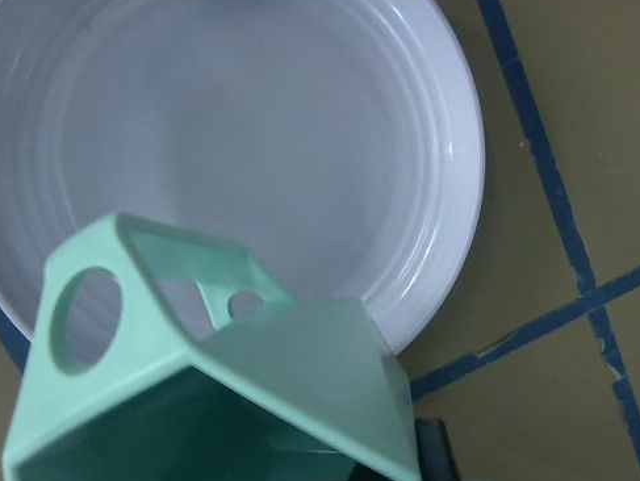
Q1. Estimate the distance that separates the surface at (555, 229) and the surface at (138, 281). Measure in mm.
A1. 208 mm

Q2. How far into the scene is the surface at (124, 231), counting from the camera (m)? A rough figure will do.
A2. 0.17 m

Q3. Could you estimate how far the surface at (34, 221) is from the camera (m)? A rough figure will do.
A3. 0.25 m

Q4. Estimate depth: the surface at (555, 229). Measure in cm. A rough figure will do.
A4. 29 cm

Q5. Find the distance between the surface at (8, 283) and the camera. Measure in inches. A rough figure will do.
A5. 10 in

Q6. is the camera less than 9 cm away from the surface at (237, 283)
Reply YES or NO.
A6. NO

